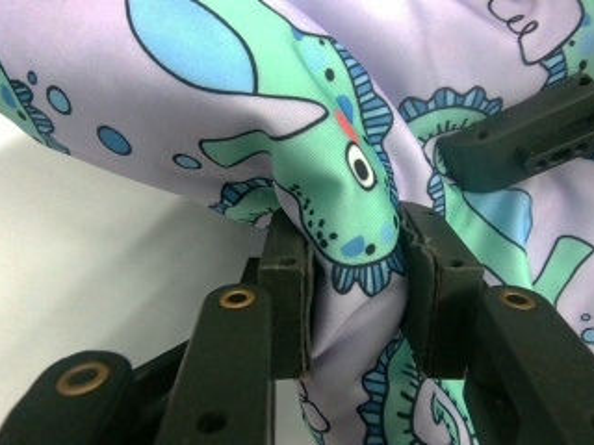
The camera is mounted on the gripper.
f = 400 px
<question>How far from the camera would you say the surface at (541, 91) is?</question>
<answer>0.098 meters</answer>
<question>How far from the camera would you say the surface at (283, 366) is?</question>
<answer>0.075 meters</answer>
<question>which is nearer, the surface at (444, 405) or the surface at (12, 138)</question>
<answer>the surface at (444, 405)</answer>
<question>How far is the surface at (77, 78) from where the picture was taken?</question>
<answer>0.071 meters</answer>
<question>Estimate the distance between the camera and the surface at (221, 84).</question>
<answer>0.071 meters</answer>
